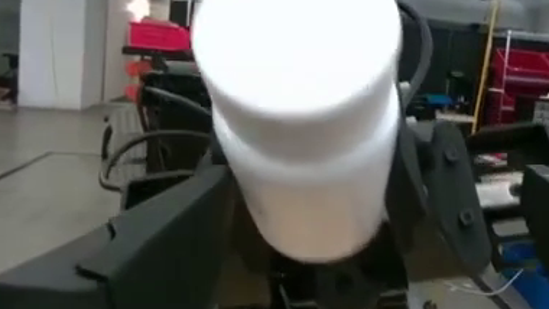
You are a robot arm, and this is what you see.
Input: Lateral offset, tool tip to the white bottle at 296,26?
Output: Left 16 mm
